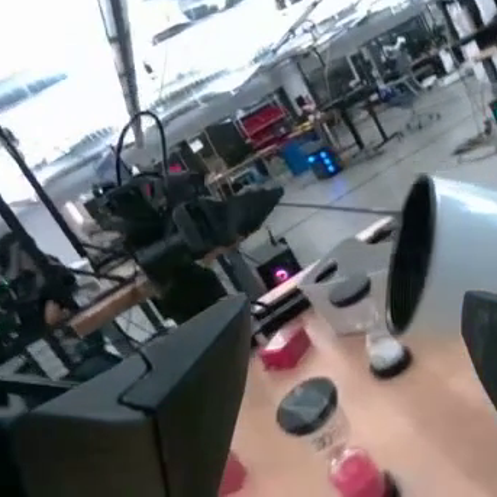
### Determine whether the red-sand timer at column 309, row 416 is within 15 inches of the end-effector fingertips. Yes or no?
Yes

